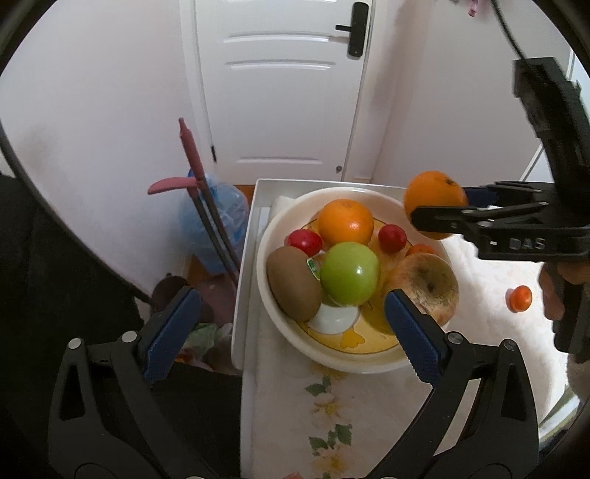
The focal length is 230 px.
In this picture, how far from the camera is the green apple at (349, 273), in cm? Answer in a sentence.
The depth of the green apple at (349, 273) is 16.8cm.
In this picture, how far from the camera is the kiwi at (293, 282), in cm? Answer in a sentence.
The depth of the kiwi at (293, 282) is 17.0cm.
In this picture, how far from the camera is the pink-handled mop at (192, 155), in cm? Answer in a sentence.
The depth of the pink-handled mop at (192, 155) is 32.2cm.
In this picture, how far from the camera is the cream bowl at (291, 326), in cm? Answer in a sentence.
The depth of the cream bowl at (291, 326) is 16.7cm.
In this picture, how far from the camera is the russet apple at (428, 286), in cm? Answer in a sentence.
The depth of the russet apple at (428, 286) is 14.7cm.
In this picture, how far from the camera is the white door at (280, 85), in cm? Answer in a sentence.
The depth of the white door at (280, 85) is 88.4cm.
